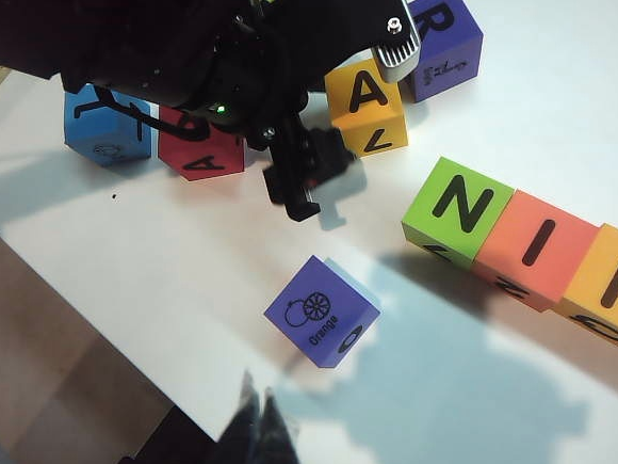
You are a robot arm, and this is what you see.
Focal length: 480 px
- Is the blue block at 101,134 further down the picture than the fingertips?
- no
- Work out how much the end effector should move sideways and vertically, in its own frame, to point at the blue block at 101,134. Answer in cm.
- 16.8 cm to the left / 7.0 cm down
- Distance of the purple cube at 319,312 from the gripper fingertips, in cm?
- 22.3 cm
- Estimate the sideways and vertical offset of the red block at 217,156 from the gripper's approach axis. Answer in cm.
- 6.7 cm to the left / 7.7 cm down
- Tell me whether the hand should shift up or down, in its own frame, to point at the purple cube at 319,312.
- down
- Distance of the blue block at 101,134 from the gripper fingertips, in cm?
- 36.5 cm
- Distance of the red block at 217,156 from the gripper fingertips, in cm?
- 31.0 cm
